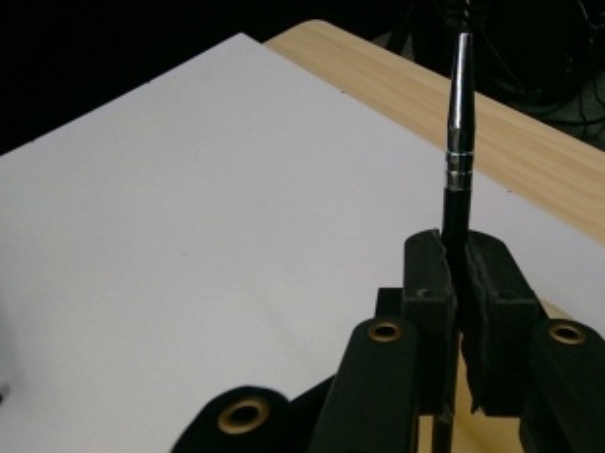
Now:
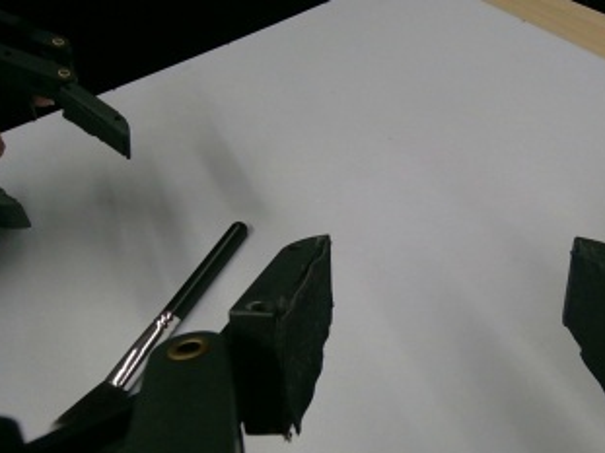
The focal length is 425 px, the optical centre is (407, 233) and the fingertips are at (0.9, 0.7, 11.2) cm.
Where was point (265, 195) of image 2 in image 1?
[29, 358]
